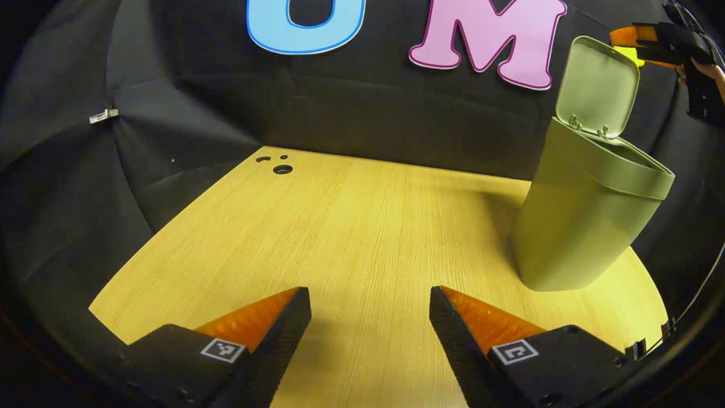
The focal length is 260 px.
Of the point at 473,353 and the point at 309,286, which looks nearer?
the point at 473,353

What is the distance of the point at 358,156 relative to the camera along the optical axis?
0.71 m

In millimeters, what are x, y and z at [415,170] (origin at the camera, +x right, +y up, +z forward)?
(153, 108, 716)

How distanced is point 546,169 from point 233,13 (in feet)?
2.59

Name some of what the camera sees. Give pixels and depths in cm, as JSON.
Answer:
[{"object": "bin", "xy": [580, 211], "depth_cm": 25.5}, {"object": "table", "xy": [357, 227], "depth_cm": 50.2}]

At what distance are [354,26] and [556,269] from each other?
25.92 inches

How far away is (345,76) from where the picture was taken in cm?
52.4

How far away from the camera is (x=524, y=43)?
0.38 meters

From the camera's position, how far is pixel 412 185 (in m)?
0.65

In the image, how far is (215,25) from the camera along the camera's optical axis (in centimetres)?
41.5

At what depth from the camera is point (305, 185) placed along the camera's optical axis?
0.61m

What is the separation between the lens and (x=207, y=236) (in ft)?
1.41

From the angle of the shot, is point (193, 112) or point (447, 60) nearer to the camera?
point (447, 60)

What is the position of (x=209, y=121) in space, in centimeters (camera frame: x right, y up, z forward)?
(-46.9, 27.0, 64.0)

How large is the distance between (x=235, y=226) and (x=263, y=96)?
0.39 meters

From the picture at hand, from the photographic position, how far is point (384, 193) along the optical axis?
0.61 meters

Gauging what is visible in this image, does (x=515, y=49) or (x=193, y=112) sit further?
(x=193, y=112)

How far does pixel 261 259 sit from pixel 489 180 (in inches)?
25.57
